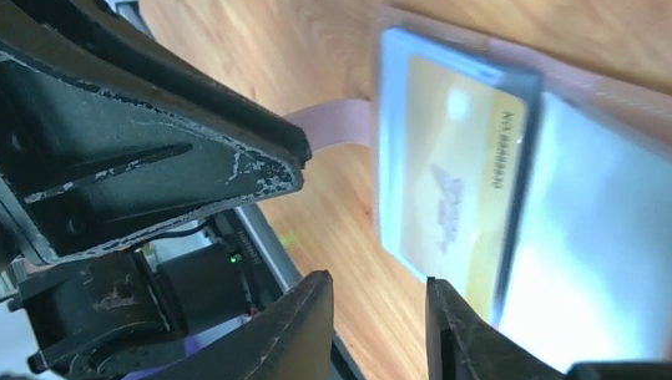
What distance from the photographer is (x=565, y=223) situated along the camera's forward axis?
0.14 m

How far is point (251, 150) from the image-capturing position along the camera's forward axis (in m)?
0.17

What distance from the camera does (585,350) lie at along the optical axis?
0.489 feet

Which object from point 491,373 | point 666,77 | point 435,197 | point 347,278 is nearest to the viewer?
point 491,373

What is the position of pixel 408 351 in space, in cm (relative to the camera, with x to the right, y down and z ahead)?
(3.7, 8.3, 26.8)

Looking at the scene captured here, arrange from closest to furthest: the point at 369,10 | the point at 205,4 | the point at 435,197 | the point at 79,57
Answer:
the point at 79,57 < the point at 435,197 < the point at 369,10 < the point at 205,4

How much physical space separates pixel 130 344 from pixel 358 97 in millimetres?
237

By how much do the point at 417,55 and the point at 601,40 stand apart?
63 millimetres

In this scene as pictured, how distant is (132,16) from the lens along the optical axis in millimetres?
554

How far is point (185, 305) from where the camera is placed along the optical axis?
1.312ft

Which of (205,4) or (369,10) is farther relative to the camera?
(205,4)

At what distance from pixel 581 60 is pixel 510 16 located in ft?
0.09

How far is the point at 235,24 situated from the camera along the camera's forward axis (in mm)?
336

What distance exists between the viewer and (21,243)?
176 mm

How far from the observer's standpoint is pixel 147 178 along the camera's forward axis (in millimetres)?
180

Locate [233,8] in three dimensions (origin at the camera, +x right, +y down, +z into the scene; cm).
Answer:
(-5.9, -10.7, 33.1)

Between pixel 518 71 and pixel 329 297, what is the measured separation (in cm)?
8.3

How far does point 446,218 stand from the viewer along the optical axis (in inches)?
7.35

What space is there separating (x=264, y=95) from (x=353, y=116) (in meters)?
0.10

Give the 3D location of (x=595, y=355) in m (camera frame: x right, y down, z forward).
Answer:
(0.076, 0.048, 0.146)

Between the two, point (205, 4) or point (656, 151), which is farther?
point (205, 4)

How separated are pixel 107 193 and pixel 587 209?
0.15 meters

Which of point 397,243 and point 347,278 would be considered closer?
point 397,243
